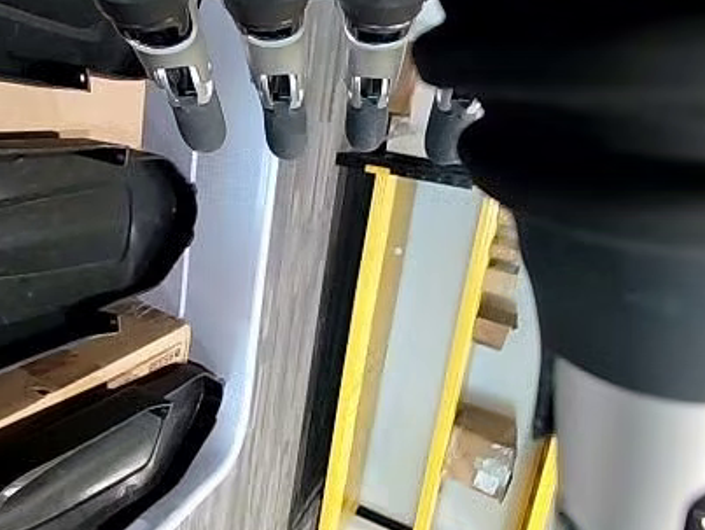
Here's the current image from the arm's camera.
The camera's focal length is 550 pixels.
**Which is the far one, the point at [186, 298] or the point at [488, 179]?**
the point at [186, 298]

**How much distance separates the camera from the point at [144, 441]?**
about 425mm

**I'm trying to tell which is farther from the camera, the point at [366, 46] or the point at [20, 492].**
the point at [20, 492]

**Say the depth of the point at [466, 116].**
about 151mm

